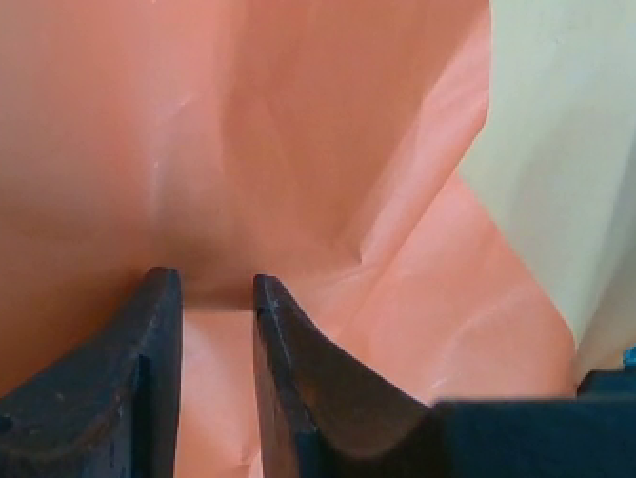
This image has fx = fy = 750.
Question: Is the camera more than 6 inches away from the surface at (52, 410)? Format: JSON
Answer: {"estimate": false}

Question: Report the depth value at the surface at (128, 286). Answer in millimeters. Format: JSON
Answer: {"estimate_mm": 143}

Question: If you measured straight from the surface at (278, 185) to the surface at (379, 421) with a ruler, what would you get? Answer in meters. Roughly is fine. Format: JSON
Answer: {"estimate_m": 0.09}

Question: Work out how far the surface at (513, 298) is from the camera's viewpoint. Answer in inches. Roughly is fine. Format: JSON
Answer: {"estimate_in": 10}

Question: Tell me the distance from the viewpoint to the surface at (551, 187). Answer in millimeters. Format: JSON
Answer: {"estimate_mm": 245}

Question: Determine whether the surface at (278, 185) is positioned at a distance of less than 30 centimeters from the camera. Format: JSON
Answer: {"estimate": true}

